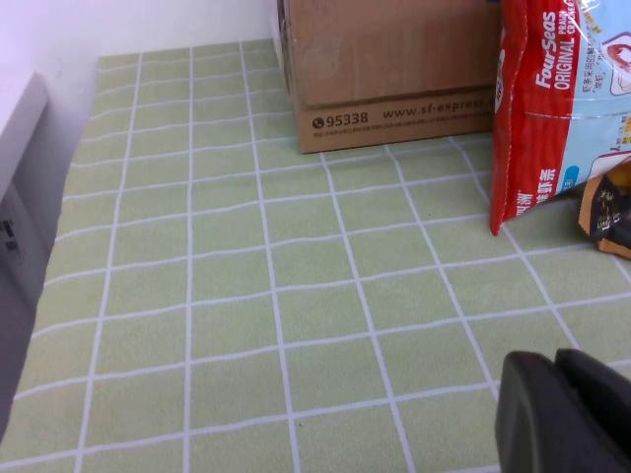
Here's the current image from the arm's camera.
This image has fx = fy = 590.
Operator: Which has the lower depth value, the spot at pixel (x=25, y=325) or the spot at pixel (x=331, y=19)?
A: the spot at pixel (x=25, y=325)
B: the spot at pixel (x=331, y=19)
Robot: B
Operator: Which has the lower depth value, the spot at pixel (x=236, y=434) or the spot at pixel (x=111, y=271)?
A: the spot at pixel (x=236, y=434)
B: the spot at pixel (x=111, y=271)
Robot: A
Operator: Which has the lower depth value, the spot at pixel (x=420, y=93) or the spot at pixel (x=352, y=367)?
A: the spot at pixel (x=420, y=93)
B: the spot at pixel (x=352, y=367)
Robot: B
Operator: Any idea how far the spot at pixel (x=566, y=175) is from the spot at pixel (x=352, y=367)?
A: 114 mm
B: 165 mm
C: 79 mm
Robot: B
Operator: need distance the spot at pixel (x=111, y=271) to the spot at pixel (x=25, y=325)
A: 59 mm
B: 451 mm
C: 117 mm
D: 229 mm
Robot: B
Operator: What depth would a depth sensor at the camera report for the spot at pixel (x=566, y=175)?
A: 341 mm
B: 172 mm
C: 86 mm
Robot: A
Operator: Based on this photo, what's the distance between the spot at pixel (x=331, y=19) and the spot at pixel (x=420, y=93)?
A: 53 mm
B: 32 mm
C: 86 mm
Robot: C
